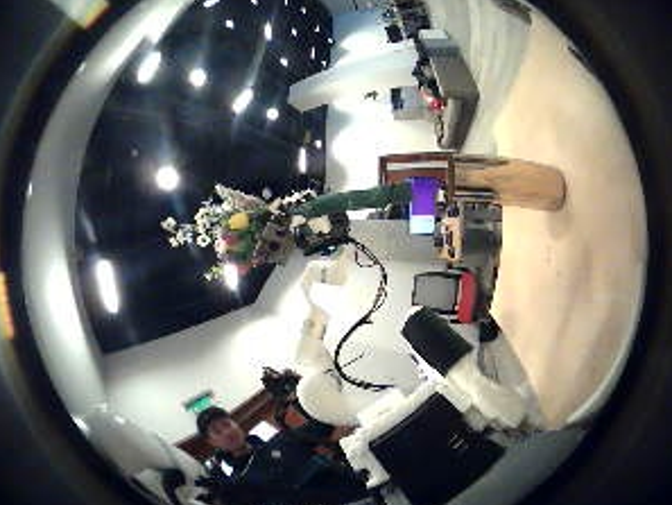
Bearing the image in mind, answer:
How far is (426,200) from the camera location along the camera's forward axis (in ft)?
5.834

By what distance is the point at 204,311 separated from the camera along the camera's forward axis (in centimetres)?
233.2

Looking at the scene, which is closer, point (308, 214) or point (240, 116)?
point (308, 214)

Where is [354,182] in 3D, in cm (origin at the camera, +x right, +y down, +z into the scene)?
(45.4, -174.2, 407.1)

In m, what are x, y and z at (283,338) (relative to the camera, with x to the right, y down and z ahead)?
(-0.718, 1.200, 2.198)

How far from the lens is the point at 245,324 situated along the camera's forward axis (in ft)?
8.091

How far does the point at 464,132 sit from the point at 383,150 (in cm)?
191.0

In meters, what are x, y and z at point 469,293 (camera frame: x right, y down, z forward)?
(1.269, 0.400, 1.363)

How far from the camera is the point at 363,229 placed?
2653 mm

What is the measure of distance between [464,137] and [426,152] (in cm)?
109.8

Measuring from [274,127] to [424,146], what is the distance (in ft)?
11.009

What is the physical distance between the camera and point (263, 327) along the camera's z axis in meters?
2.429

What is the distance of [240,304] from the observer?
3013mm

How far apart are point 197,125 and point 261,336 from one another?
3.246 m

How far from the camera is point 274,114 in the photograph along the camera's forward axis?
9.256 ft

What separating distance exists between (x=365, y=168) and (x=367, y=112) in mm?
1575

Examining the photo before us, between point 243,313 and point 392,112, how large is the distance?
521.8 centimetres

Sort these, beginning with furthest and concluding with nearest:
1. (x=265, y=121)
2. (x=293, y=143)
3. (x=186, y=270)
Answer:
1. (x=293, y=143)
2. (x=265, y=121)
3. (x=186, y=270)

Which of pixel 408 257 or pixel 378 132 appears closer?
pixel 408 257

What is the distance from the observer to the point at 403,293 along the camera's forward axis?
218.4cm

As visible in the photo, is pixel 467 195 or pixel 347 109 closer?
pixel 467 195

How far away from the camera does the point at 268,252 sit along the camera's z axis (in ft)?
1.104

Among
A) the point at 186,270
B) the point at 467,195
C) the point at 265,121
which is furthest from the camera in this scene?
the point at 265,121
